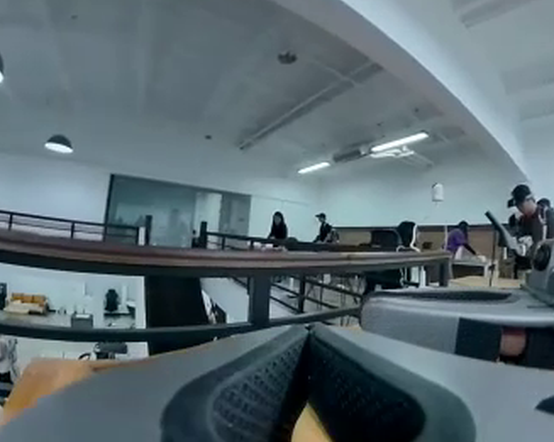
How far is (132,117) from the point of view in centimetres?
591.2

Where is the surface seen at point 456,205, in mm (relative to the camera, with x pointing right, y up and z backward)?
(4028, 301, -4932)

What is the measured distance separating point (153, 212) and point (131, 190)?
0.852 meters

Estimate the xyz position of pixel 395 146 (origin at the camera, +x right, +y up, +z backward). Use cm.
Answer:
(248.2, 157.1, -488.6)

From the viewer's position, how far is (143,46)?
339.9 cm

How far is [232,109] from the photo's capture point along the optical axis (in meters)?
5.388

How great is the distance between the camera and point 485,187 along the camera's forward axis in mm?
4442

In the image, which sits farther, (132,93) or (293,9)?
(132,93)

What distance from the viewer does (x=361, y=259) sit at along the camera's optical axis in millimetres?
1119

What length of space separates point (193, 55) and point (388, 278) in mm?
4263

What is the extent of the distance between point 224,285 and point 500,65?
6427mm

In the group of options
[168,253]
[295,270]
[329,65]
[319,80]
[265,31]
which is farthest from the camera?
[319,80]

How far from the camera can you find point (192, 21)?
9.484ft

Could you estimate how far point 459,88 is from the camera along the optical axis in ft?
5.832

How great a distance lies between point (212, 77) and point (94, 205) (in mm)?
4576

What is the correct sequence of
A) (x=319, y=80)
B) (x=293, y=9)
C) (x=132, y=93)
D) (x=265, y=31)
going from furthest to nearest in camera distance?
(x=132, y=93), (x=319, y=80), (x=265, y=31), (x=293, y=9)

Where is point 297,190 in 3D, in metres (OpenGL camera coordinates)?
(0.616, 0.938, -7.800)

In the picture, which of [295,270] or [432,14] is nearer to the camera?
[295,270]

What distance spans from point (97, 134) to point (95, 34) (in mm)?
3186

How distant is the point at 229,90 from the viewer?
15.243ft

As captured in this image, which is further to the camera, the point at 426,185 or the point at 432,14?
the point at 426,185

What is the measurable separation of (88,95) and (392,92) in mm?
6393

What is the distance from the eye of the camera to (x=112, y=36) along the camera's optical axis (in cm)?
309.3
